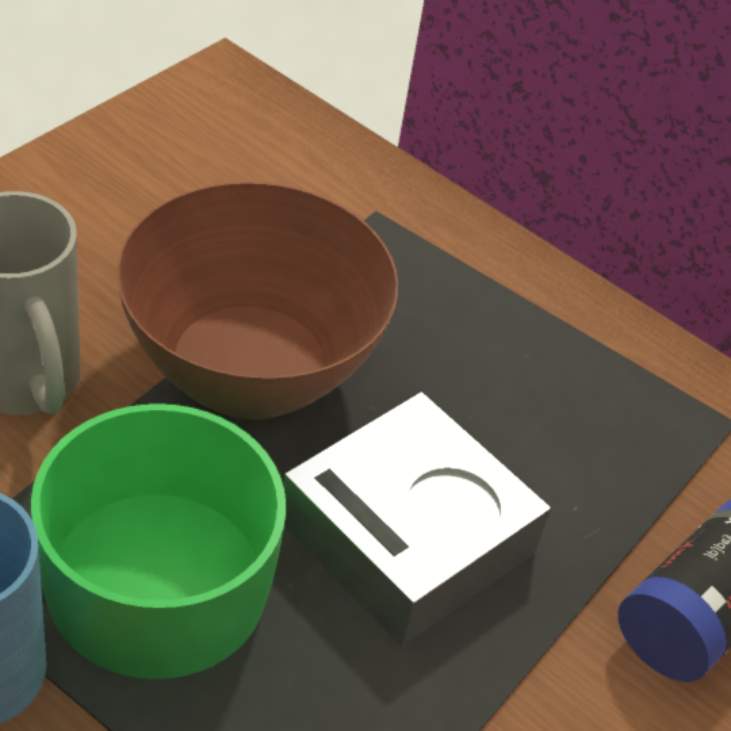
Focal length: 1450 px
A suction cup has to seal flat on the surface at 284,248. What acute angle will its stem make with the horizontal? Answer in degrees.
26°.

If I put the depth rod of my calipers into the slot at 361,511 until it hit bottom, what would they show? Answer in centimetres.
1.6 centimetres.

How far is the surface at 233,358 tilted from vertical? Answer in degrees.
90°.

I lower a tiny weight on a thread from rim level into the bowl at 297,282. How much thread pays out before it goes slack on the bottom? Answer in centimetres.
6.8 centimetres.

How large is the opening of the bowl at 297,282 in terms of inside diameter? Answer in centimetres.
14.9 centimetres.

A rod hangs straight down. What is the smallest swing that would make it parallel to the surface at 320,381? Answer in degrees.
13°.

